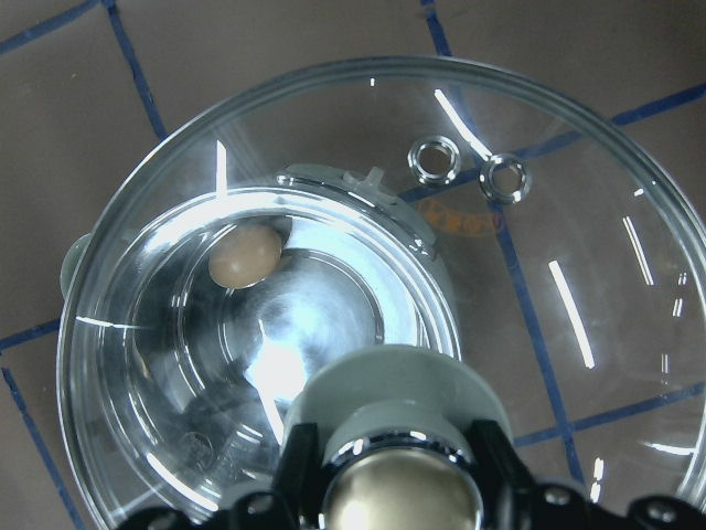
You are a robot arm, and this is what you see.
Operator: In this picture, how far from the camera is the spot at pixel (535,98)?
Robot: 186 mm.
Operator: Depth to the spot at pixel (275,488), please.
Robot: 117 mm.
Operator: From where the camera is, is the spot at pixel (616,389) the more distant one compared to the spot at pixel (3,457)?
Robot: No.
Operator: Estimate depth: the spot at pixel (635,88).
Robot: 388 mm.
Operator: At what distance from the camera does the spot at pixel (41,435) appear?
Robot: 496 mm.
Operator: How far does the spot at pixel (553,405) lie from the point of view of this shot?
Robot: 440 mm.
